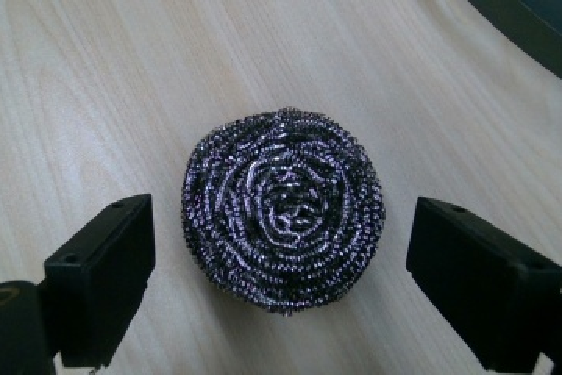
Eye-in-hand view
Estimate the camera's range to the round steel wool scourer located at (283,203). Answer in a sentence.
I'd say 3.6 inches.
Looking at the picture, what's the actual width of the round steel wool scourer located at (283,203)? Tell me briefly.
Close to 2.2 inches.
